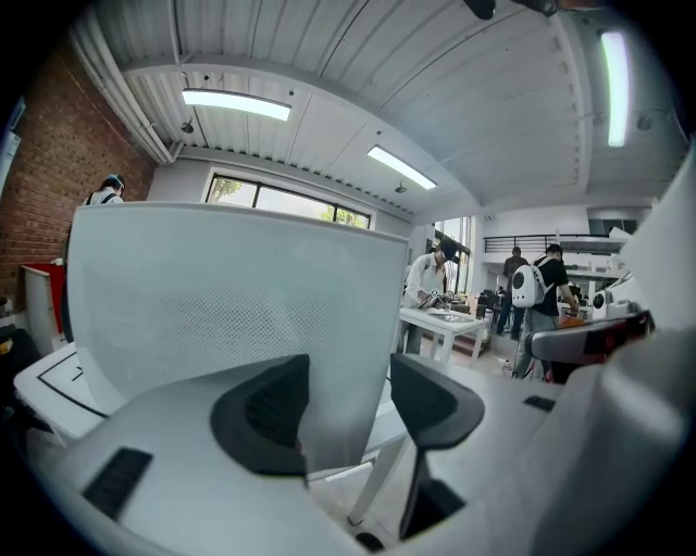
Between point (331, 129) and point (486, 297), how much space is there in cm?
262.9

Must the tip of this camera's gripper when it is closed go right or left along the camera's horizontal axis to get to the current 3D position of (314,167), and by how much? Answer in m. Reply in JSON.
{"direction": "left", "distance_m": 0.646}

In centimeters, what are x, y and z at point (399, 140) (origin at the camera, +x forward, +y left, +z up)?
(176.1, -65.8, 182.1)

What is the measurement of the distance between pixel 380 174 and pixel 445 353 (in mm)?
2917

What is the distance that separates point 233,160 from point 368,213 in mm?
2982

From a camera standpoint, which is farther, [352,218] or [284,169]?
[352,218]

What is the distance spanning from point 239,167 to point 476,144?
11.975ft

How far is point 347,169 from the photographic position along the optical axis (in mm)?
2633

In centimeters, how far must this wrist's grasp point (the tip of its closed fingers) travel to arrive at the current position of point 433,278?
163.5

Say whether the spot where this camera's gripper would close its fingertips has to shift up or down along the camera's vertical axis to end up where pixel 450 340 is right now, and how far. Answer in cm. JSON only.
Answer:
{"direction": "down", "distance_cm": 36.6}

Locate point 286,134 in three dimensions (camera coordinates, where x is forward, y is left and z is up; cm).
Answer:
(179.1, 89.3, 202.2)

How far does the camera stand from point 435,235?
4989 millimetres

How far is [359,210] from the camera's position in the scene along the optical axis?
11.989 feet

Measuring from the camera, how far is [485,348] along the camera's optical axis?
2249 mm

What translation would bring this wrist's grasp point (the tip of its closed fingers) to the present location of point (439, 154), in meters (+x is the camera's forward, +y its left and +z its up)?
(1.671, -1.226, 1.743)

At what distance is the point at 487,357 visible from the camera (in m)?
2.004

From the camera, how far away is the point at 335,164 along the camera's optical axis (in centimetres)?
249.0

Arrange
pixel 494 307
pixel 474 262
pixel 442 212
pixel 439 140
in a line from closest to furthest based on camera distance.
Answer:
1. pixel 439 140
2. pixel 494 307
3. pixel 442 212
4. pixel 474 262

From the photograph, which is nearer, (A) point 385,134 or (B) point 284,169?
(A) point 385,134

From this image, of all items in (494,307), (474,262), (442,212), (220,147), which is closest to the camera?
(220,147)

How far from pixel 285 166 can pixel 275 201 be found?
682 millimetres

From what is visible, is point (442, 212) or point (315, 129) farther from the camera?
point (442, 212)

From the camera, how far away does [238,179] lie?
245.8 centimetres

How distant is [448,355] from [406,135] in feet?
7.265

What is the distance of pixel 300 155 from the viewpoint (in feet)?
7.516

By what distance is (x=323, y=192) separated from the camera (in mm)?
3045

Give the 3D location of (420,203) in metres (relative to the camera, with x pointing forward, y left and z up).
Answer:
(3.491, -1.645, 1.732)
